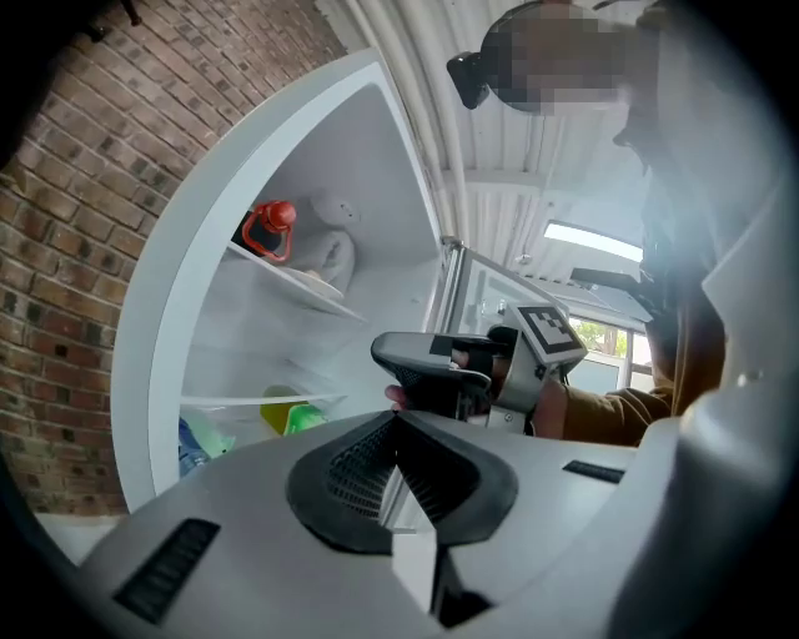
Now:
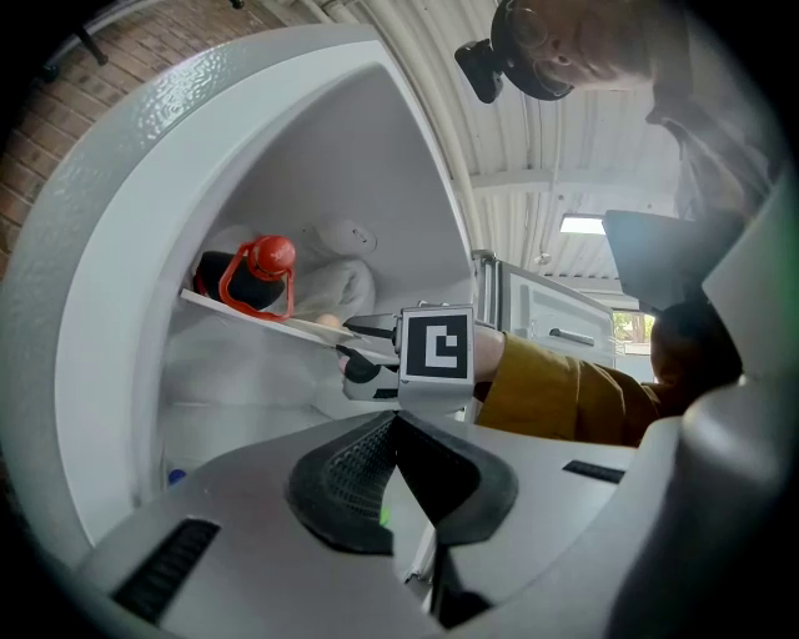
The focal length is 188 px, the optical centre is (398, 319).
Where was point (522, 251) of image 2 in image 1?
[506, 249]
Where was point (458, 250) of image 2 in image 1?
[428, 236]
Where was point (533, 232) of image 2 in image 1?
[519, 233]
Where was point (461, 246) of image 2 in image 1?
[431, 233]
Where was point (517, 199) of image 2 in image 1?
[509, 198]
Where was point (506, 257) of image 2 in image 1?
[490, 252]
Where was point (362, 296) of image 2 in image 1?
[343, 263]
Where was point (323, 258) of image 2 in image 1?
[314, 227]
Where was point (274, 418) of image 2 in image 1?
[252, 366]
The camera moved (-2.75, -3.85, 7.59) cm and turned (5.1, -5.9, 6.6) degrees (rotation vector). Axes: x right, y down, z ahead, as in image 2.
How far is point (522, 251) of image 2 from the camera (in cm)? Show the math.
In image 1: (506, 249)
Lens distortion: too large to triangulate
Depth by eye ≈ 221.0 cm
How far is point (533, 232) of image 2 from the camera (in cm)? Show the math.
In image 1: (519, 233)
Lens distortion: too large to triangulate
Depth by eye ≈ 184.4 cm
